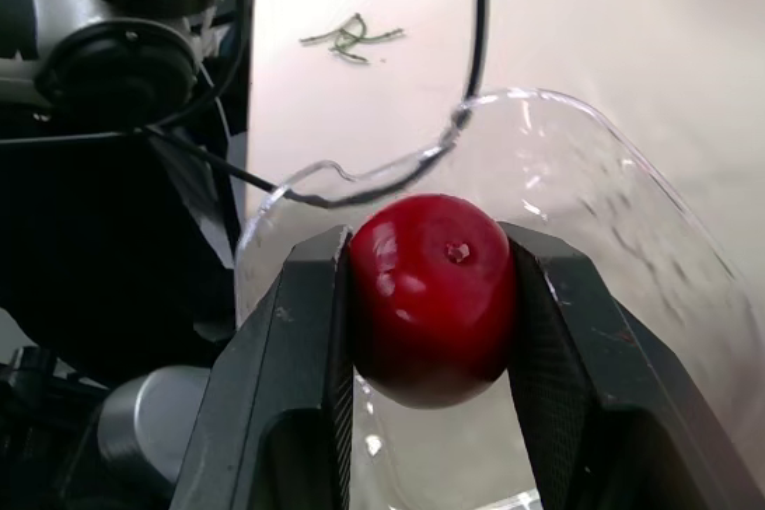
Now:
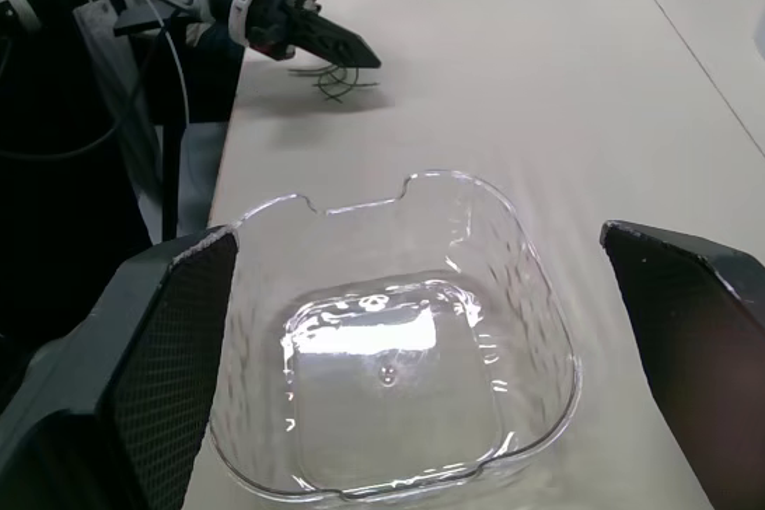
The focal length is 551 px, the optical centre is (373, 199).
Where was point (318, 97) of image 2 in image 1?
[338, 60]
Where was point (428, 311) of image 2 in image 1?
hidden
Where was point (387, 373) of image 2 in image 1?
hidden
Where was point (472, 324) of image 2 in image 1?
hidden
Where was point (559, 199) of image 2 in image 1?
[653, 102]
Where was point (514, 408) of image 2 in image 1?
hidden
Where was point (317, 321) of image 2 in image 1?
hidden
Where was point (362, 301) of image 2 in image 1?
hidden
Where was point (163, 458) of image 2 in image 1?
on the gripper
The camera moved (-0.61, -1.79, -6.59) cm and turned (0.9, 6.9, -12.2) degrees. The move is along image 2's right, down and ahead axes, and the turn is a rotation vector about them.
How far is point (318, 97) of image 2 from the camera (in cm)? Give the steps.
Match in image 1: (338, 60)
Lens distortion: small
Without the rotation = (338, 60) rotated by (-0.9, -6.9, 12.2) degrees = (301, 56)
Disparity in y = 56 - 97 = -41 px
Pixels from centre = 56 - 199 = -143 px
Depth = (focal length * move down - pixels from centre * move ahead) / disparity = (551 * (-1.79) - (-143) * (-6.59)) / (-41) = (-986.29 - 942.37) / (-41) = -1928.66 / (-41) = 47.0 cm
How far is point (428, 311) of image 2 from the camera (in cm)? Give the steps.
Match in image 1: hidden, so can't triangulate
Depth by eye: about 32.5 cm
